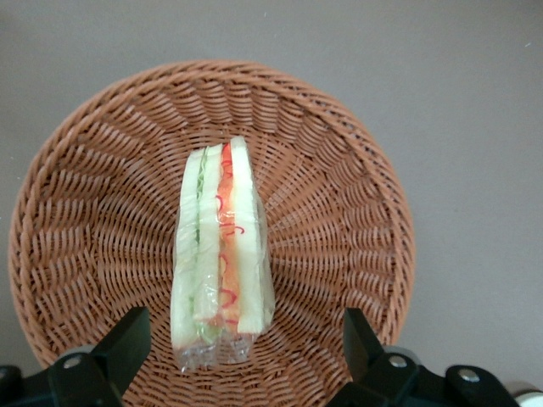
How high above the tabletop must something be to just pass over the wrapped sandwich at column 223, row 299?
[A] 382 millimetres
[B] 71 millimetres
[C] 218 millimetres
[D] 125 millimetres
[D]
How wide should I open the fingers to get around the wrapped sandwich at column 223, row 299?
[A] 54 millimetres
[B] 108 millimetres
[A]
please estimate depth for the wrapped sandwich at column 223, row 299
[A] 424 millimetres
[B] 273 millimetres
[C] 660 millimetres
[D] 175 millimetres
[D]
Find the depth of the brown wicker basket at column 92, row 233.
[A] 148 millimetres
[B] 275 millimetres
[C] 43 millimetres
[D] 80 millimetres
[B]
